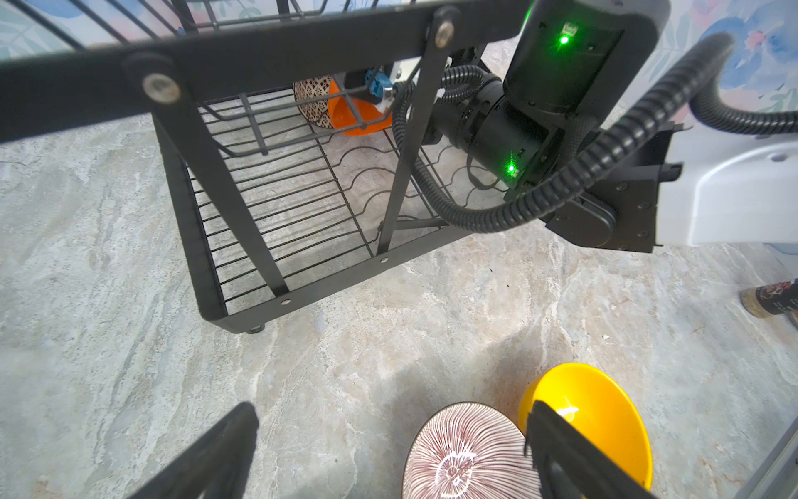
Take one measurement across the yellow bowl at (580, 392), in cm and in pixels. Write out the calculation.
Actual size ≈ 11.0 cm
Opposite edges: (529, 386), (649, 441)
Size in the image = sqrt((649 - 529)^2 + (441 - 386)^2) = 132 px
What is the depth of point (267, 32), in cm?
8.2
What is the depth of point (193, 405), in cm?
25.0
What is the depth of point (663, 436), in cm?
30.8
